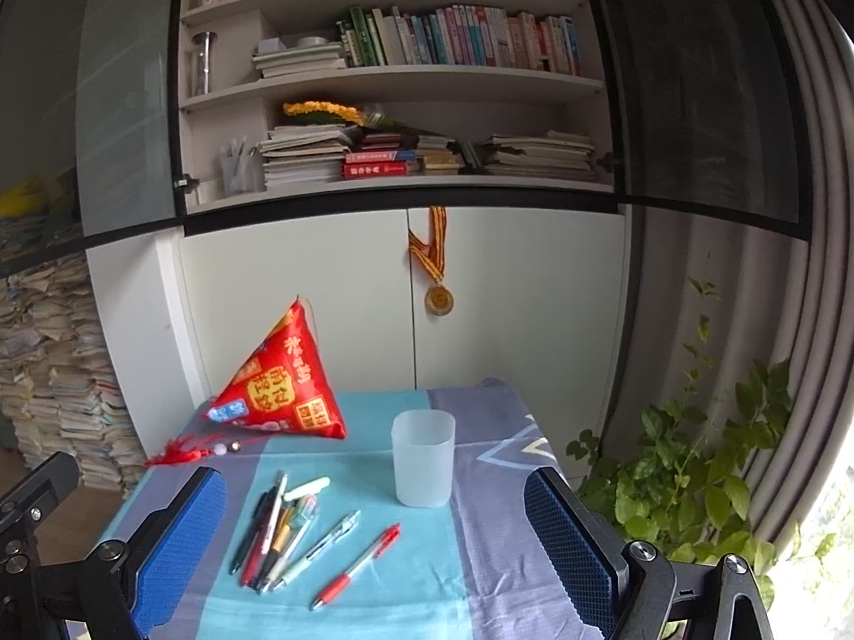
- If I put my fingers on the right side of the frosted cup, from the camera's view, are they between the frosted cup and the leafy plant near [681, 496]?
- Yes
- From the camera's view, which of left or right makes the statement 'the leafy plant lies to the ___ of the frosted cup' untrue?
- Left
